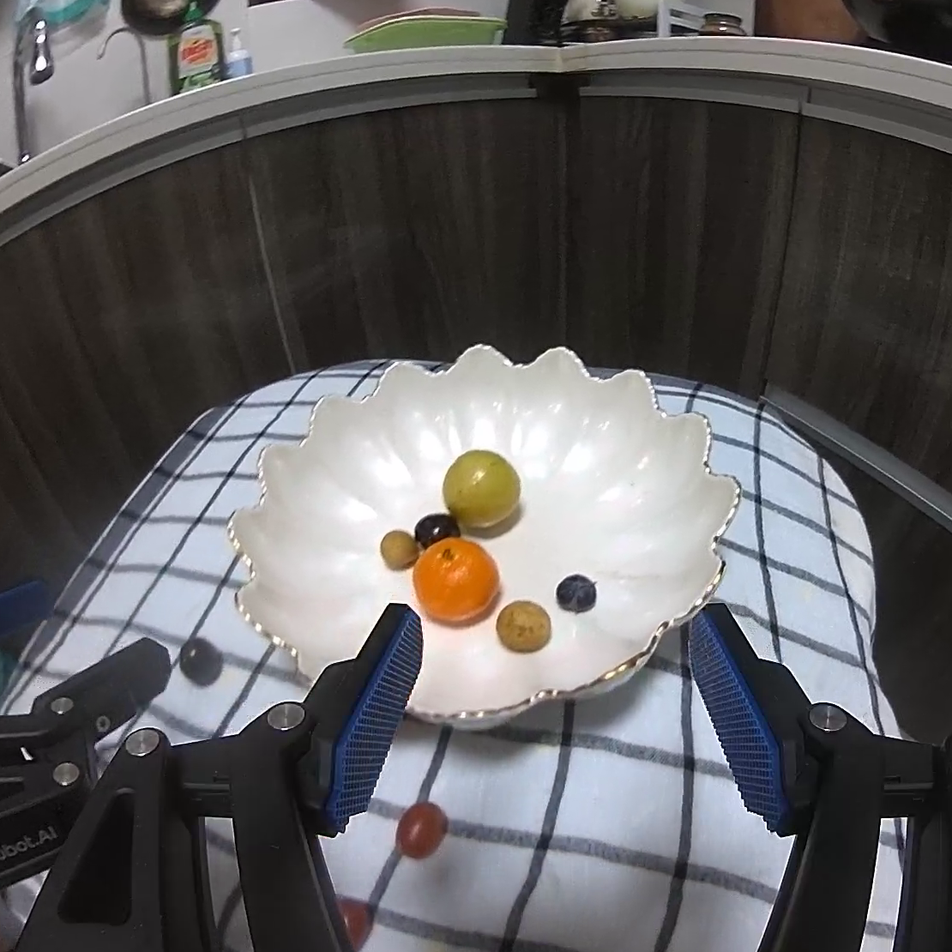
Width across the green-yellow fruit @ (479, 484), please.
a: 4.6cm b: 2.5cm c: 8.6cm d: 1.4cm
a
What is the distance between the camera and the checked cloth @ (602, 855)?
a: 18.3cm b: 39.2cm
a
